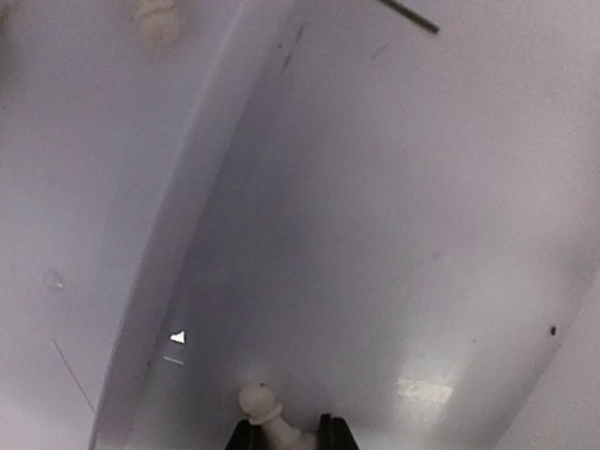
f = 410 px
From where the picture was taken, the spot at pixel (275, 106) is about 80 millimetres away.
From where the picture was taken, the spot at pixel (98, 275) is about 85 millimetres away.
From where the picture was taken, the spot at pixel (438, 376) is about 91 millimetres away.
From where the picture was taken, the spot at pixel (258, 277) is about 86 millimetres away.
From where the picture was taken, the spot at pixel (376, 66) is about 79 millimetres away.
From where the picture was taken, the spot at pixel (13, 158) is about 80 millimetres away.
